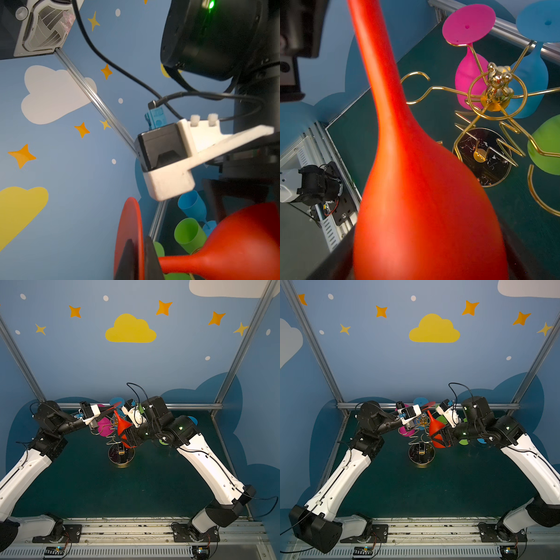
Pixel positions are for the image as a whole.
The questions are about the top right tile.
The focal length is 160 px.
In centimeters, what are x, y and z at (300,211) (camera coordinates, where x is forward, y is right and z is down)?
(58.5, -41.6, 23.0)

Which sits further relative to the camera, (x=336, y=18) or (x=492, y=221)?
(x=336, y=18)

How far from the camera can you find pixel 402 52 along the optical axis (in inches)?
28.73

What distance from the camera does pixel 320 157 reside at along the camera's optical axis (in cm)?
62.9

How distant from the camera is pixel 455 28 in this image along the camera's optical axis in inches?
8.85

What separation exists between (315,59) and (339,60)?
81mm

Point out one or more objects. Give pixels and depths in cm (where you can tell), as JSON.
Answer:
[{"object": "pink glass", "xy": [467, 72]}, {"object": "rack", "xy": [496, 80], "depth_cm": 15.8}, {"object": "blue glass", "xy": [528, 83]}]

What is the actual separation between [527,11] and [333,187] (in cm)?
60.5

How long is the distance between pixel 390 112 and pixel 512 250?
2.67 inches

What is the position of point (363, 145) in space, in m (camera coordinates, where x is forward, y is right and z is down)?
(0.587, -0.204, 0.016)

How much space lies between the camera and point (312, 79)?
23.12 inches

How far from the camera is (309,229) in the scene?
0.553 m

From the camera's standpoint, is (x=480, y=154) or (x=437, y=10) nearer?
(x=480, y=154)

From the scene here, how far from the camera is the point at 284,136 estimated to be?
0.666m

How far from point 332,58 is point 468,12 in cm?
54.4

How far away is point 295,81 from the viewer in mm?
98

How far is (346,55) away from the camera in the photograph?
0.600 metres

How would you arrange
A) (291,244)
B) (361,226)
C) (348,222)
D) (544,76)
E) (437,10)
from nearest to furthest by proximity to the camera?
(361,226)
(544,76)
(348,222)
(291,244)
(437,10)
